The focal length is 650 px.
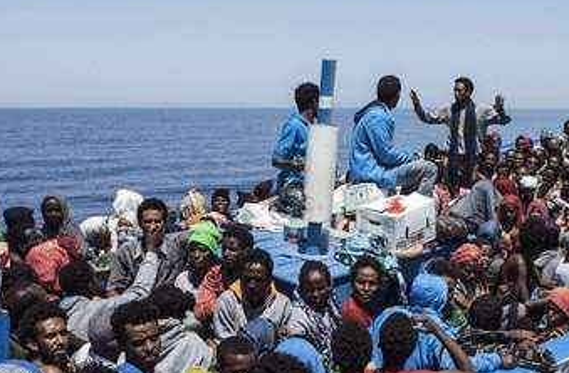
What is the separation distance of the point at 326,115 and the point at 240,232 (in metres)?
1.21

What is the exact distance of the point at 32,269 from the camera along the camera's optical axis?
602 cm

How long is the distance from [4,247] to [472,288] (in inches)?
184

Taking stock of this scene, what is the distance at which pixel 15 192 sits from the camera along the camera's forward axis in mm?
35905

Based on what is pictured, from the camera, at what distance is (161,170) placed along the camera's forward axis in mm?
46761

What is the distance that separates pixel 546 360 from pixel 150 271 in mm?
3235

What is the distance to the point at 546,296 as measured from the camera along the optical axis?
5.46 m

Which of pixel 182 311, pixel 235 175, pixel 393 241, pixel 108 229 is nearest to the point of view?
pixel 182 311

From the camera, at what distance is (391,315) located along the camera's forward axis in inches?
163

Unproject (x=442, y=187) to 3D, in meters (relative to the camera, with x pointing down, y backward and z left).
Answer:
(0.02, -8.48, -2.13)

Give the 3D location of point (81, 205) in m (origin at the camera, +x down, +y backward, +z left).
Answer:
(0.83, -31.35, 9.09)

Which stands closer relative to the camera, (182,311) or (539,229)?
(182,311)

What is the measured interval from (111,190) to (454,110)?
30128 mm

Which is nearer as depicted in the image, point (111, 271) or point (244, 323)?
point (244, 323)

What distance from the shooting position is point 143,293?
522 centimetres

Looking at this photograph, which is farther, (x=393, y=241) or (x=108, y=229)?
(x=108, y=229)

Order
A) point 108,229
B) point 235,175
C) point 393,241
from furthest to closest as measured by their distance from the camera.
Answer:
point 235,175 → point 108,229 → point 393,241

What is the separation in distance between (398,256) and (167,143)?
68.4m

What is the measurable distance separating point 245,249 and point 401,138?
60.9 metres

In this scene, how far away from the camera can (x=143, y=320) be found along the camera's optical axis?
3.68 meters

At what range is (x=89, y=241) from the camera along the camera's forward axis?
8137 mm

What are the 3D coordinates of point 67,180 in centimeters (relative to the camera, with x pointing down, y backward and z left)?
(-42, -4088, 1264)

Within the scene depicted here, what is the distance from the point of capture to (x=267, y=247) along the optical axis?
616cm
